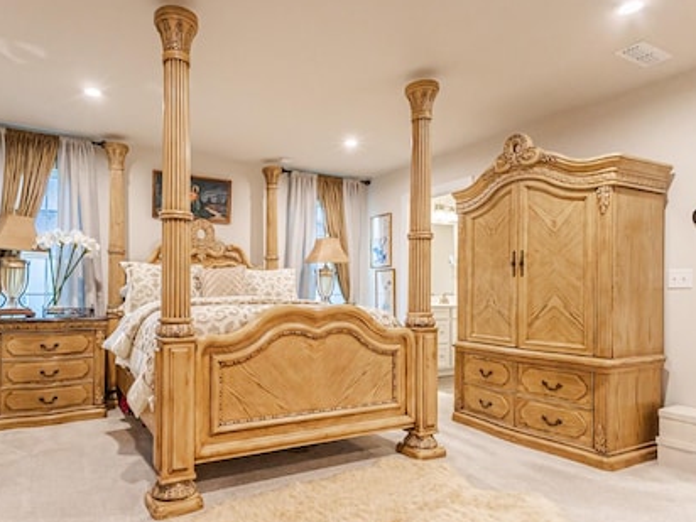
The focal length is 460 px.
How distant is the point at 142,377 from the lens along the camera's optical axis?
2347mm

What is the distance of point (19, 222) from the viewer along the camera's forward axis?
3.48 meters

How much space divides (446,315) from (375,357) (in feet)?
9.96

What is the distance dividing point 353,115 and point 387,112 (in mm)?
273

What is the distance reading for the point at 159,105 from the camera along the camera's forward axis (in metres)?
3.49

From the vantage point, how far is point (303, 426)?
2457 mm

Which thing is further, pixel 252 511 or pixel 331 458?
pixel 331 458

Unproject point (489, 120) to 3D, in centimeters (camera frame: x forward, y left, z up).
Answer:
(415, -115, 116)

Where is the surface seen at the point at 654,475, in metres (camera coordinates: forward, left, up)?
(2.85, -1.73, -1.24)

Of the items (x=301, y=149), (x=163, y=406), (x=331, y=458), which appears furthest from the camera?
(x=301, y=149)

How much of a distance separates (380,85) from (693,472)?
10.0ft

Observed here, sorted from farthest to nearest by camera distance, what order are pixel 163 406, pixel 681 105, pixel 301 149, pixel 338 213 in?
pixel 338 213 → pixel 301 149 → pixel 681 105 → pixel 163 406

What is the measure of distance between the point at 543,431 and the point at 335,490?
5.35 ft

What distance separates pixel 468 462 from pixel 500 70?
8.17ft

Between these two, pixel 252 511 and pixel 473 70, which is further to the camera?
pixel 473 70

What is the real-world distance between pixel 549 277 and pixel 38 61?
3.59 m

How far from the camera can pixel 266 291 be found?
4.45m

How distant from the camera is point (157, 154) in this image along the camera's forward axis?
4.54 m

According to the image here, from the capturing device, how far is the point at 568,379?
3.13 metres

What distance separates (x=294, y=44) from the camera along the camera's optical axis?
2767mm

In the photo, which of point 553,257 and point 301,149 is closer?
point 553,257

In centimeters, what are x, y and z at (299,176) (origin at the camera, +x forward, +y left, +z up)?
(553, 61, 99)

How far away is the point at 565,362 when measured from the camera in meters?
3.12
